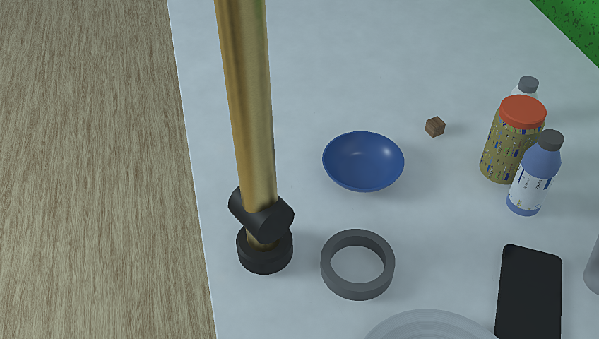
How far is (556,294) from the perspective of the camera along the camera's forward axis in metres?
0.715

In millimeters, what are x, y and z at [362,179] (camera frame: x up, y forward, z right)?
(-16, 863, 100)

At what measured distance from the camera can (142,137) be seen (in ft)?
6.360

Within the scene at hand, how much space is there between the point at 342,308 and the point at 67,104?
1698mm

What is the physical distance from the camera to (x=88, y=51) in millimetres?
2300

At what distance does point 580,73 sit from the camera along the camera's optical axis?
1043 millimetres

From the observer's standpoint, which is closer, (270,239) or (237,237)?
(270,239)

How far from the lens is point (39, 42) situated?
235.7cm

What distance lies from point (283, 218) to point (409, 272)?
0.198 m

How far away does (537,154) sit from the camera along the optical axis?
74.0cm

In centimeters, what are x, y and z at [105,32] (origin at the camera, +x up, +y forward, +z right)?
(60.3, 239.9, -85.2)

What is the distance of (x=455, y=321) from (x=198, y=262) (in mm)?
1024

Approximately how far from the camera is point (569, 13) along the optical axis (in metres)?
1.314

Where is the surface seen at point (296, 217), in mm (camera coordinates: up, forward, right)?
(-72, 820, -5)

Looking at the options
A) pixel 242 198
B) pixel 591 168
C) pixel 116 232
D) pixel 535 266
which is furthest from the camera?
pixel 116 232

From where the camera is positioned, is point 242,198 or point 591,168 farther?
point 591,168

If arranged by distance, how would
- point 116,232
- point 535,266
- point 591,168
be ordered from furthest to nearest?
point 116,232 → point 591,168 → point 535,266

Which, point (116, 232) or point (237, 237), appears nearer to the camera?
point (237, 237)

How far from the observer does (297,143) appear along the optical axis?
3.041 ft

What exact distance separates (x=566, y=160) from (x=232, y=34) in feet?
2.111

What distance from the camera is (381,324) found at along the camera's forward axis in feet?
2.220

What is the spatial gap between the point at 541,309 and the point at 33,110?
1.921 meters

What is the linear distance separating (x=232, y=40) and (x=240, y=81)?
4.6cm
